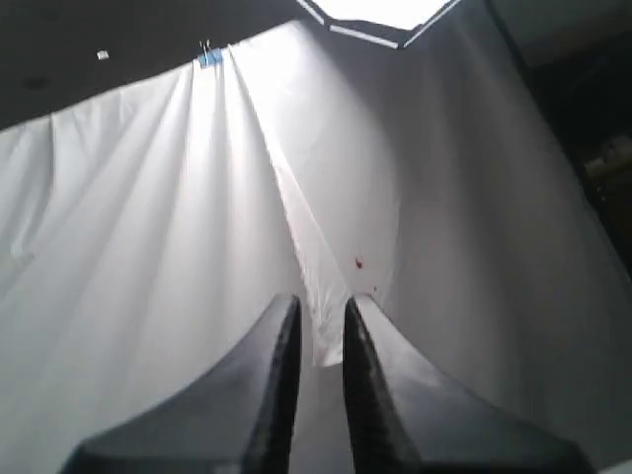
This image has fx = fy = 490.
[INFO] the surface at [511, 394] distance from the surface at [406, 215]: 16 in
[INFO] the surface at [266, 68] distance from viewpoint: 41 in
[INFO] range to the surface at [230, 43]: 44 in
